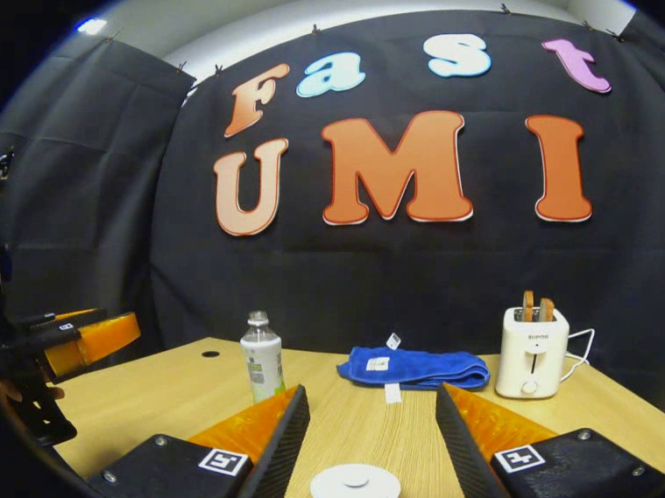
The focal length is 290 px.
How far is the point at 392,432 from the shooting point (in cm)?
31.8

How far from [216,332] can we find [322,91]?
3.058 feet

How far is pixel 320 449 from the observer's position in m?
0.29

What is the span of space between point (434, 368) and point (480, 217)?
1.235 feet

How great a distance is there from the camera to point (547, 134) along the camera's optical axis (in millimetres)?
444

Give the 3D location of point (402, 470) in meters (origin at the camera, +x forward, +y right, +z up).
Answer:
(0.224, 0.073, -0.301)

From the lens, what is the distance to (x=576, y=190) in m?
0.42

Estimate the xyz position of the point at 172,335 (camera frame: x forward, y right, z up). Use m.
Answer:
(0.961, -0.675, -0.384)

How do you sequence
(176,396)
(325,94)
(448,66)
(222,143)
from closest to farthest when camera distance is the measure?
(176,396) → (448,66) → (325,94) → (222,143)

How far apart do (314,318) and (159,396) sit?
0.46m

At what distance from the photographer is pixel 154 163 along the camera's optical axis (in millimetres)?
977

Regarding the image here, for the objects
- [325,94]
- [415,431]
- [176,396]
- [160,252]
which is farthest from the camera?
[160,252]

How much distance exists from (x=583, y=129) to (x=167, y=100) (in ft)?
5.22

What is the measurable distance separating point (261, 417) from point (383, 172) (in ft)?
2.03

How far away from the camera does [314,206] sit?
2.318 feet

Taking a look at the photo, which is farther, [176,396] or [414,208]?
[414,208]

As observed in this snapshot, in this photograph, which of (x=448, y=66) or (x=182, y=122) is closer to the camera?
(x=448, y=66)

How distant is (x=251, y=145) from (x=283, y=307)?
572 millimetres

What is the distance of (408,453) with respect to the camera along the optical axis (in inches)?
10.18

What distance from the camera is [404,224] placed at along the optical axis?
24.12 inches

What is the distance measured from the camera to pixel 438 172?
57.3 cm

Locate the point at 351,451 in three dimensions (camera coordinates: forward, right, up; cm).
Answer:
(28.0, 1.5, -30.6)
